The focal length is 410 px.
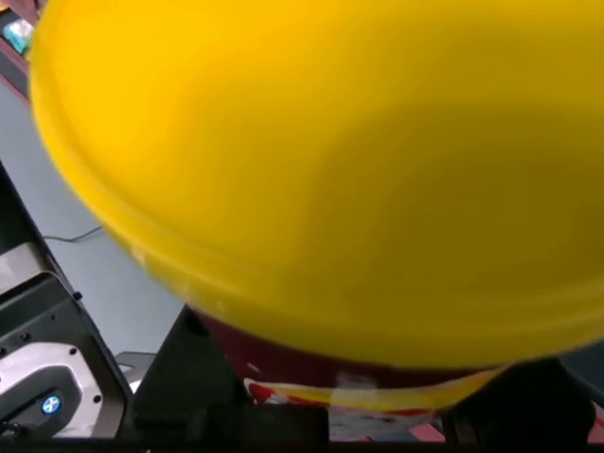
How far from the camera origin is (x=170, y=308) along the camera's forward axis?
130.3 cm

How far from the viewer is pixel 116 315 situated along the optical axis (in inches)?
51.02

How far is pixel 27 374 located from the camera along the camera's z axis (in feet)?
1.508

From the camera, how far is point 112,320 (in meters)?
1.287

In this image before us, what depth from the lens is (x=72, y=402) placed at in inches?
17.65

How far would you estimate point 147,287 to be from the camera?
134.0cm

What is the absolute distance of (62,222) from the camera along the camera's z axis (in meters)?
1.466

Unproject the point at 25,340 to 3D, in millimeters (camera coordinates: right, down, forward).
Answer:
(-311, 129, 467)

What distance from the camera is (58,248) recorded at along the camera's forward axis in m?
1.425

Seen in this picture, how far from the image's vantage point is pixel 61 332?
0.471 meters
